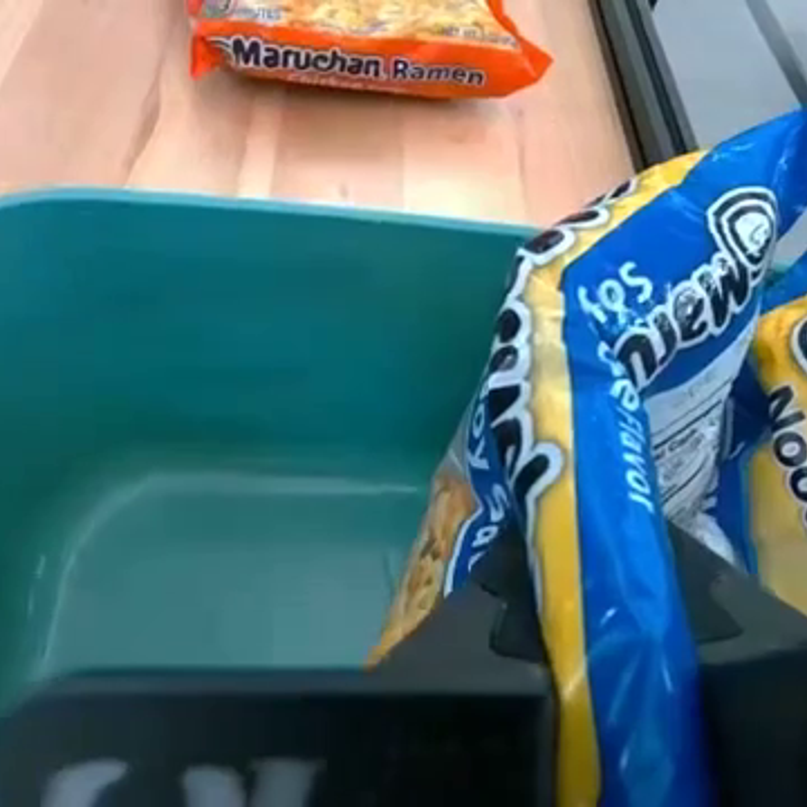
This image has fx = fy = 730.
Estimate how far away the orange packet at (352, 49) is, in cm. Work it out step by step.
Actual size ≈ 12.9 cm
Edge pixels: (191, 49), (541, 49)
Size in the image = 541 - 191 = 350 px
Distance from the camera = focal length × actual size / size in the image = 730 × 12.9 / 350 = 26.9 cm
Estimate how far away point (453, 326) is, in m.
0.166
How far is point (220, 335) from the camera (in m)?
0.157
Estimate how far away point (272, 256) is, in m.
0.144
